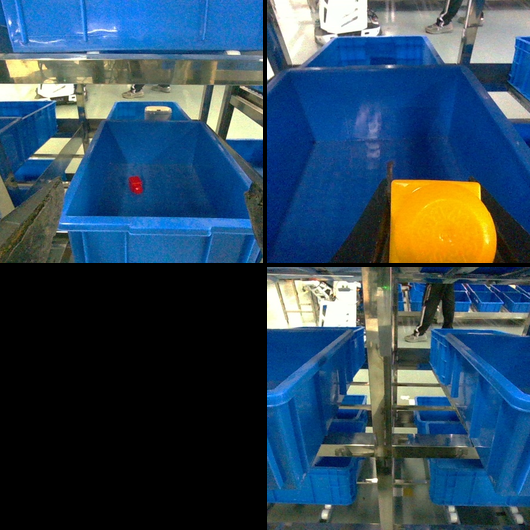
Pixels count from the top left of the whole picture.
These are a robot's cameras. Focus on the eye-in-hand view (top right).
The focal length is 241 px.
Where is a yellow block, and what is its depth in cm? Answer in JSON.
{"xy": [439, 226], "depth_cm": 6.4}
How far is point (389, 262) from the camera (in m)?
0.07
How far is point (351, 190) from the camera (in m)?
0.43
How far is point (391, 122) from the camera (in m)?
0.52
